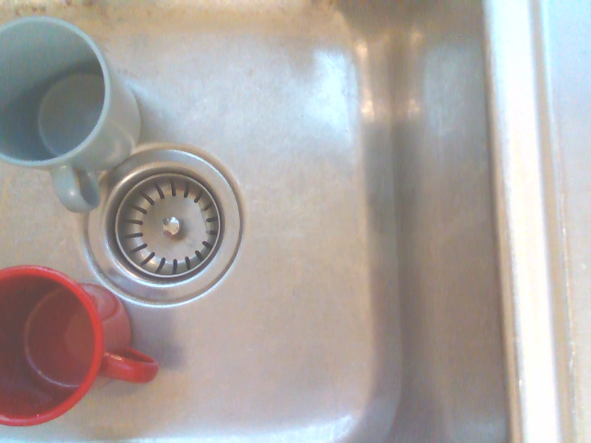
What's the depth to pixel column 232, row 239?
16.3 inches.
What's the depth of pixel column 174, row 17 in this frame?
16.4 inches.
i need the depth for pixel column 73, row 383
16.2 inches.
Please report the distance between the lens and pixel column 287, row 262.
16.2 inches.
How far into the scene is pixel column 60, row 225, counting from the camera?
16.5 inches.
Depth estimate for pixel column 126, row 41, please.
16.4 inches.
How much distance separates the camera from pixel column 386, row 258?
16.3 inches.
